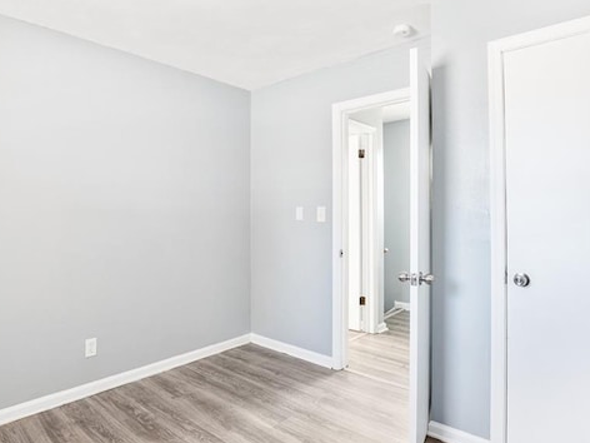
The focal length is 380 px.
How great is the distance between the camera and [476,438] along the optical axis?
2.12m

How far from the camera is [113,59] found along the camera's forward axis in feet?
8.63

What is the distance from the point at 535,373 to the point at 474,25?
1.80 m

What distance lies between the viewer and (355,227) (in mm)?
4098

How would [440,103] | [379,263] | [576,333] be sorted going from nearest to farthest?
[576,333]
[440,103]
[379,263]

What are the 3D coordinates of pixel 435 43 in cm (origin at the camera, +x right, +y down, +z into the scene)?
(80, -102, 222)

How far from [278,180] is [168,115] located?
114cm

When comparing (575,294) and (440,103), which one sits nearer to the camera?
(575,294)

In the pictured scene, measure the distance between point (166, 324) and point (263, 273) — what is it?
3.39 ft

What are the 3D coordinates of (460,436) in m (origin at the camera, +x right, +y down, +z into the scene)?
(0.89, 1.17, 2.16)

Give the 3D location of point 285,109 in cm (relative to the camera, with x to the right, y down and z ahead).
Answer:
(-10, -103, 345)

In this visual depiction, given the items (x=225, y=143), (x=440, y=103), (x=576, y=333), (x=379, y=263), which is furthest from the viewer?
(x=379, y=263)

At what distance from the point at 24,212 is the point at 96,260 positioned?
1.86 feet

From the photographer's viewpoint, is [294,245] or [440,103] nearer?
[440,103]

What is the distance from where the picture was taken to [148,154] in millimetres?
2864

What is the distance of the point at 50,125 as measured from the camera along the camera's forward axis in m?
2.32

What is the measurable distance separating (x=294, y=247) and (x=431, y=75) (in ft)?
5.86

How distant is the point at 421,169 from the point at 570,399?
125 cm

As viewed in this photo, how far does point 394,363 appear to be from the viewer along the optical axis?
330 centimetres

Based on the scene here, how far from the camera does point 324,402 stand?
2589 millimetres

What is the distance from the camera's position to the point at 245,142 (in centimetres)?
366

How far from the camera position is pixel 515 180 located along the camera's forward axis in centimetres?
199

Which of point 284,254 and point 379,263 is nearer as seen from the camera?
point 284,254
